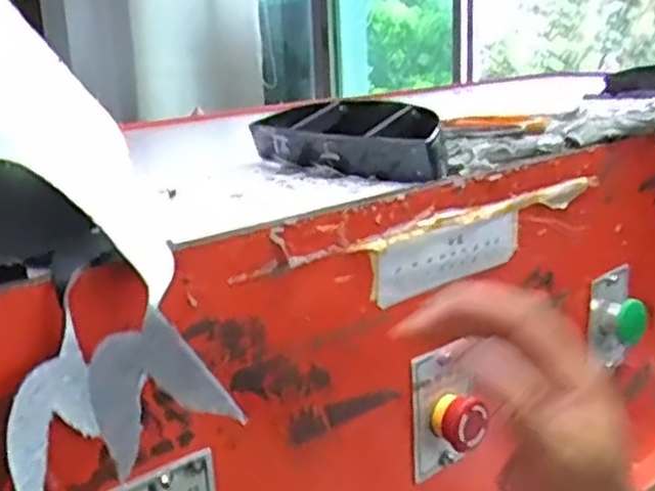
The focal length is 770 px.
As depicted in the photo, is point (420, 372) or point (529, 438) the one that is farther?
point (420, 372)

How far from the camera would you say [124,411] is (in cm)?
34.0

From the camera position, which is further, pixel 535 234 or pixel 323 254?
pixel 535 234

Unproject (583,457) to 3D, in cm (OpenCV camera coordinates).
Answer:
(11.0, 9.2, 33.6)

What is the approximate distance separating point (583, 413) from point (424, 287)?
0.161 meters

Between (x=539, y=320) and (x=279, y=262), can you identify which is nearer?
(x=539, y=320)

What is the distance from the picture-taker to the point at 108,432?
34.2 centimetres

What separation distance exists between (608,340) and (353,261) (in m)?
0.311

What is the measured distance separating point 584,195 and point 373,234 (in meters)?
0.221

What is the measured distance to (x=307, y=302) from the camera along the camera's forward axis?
42.9 centimetres

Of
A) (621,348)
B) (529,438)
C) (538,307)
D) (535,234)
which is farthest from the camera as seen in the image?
(621,348)

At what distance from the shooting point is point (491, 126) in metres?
0.558

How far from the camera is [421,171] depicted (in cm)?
49.9

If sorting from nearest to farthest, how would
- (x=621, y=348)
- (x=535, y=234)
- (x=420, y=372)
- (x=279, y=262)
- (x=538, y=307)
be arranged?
(x=538, y=307) < (x=279, y=262) < (x=420, y=372) < (x=535, y=234) < (x=621, y=348)

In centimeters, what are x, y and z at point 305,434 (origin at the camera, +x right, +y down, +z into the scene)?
(-1.3, 10.9, 44.6)

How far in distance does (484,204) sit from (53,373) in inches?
11.94

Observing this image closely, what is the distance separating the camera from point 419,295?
1.591ft

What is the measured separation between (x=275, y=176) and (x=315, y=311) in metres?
0.155

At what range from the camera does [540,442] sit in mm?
332

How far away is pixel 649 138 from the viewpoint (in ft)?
2.038

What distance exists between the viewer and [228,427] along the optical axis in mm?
680

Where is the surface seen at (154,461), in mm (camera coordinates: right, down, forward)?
(-85, 106, 376)

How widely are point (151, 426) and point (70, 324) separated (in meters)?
0.076
